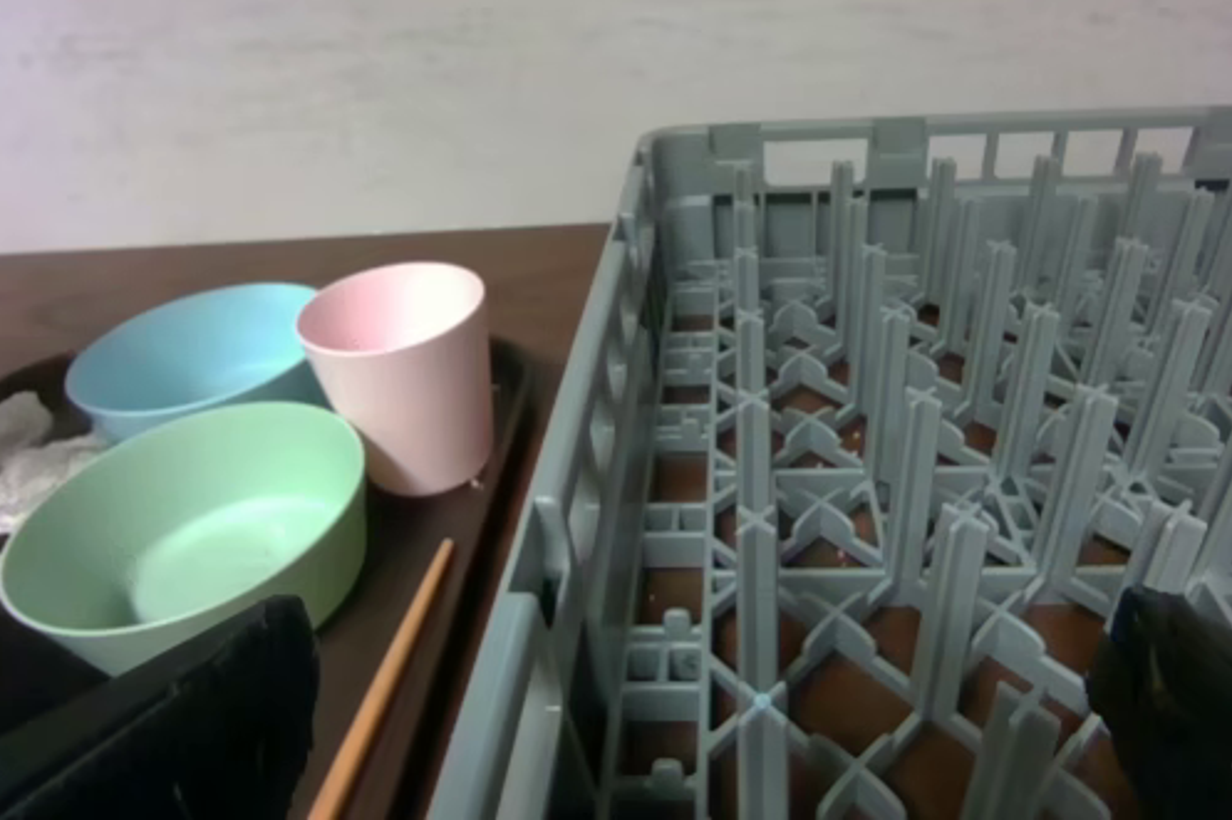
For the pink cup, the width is 65 millimeters.
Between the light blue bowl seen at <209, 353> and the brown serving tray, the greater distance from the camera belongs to the light blue bowl.
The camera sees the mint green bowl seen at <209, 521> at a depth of 336 millimeters.
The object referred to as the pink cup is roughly 100 millimeters long.
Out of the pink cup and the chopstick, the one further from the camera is the pink cup.
